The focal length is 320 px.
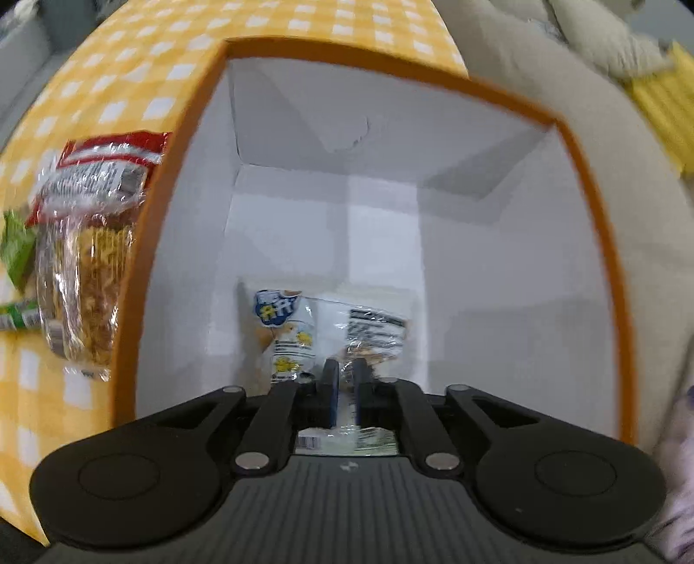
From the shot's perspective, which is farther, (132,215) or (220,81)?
(132,215)

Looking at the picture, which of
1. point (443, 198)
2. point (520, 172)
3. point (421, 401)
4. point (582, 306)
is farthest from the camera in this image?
point (443, 198)

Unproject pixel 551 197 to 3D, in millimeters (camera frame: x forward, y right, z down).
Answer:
(178, 136, -61)

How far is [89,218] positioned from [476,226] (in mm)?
276

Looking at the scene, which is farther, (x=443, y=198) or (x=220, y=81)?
(x=443, y=198)

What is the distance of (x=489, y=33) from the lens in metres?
0.524

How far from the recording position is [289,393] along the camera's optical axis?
0.087 m

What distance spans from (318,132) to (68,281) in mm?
181

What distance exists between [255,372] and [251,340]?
19 millimetres

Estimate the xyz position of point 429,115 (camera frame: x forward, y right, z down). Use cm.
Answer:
(17.8, 5.2, -10.9)

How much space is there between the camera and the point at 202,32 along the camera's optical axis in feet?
0.908

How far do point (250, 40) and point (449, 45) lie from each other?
38.0 cm

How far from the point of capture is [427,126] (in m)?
0.187

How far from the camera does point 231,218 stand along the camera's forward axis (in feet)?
0.683

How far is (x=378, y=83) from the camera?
0.157 m

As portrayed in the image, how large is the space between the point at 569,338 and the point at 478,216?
0.128m

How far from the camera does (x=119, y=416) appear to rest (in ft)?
0.243

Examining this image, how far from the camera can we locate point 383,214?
0.232 meters

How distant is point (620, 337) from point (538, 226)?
10.0 cm

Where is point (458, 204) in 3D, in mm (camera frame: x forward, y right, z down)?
(248, 91, -69)

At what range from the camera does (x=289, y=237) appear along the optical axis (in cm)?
21.3

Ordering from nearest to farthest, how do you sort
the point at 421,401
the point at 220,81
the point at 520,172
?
1. the point at 421,401
2. the point at 220,81
3. the point at 520,172

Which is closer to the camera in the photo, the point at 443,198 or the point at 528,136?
the point at 528,136
